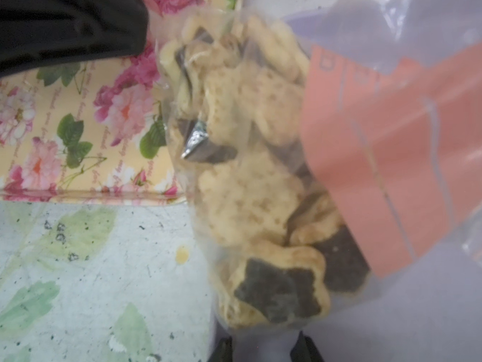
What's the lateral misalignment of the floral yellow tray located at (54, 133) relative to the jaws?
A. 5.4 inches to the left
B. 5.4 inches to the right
A.
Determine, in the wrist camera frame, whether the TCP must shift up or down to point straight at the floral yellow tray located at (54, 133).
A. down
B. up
B.
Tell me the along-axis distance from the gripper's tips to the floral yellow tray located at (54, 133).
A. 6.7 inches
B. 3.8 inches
B.
